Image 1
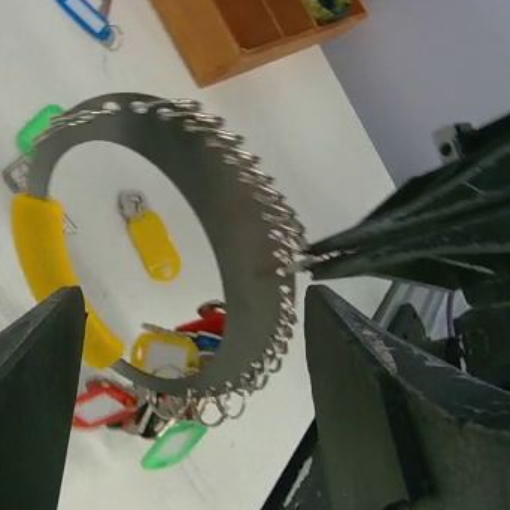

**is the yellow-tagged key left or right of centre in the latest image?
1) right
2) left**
2)

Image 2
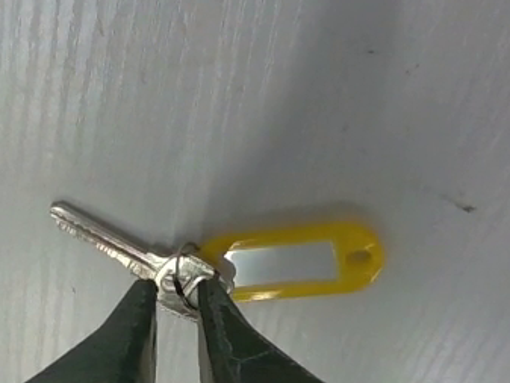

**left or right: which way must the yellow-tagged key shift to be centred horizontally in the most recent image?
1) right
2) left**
2)

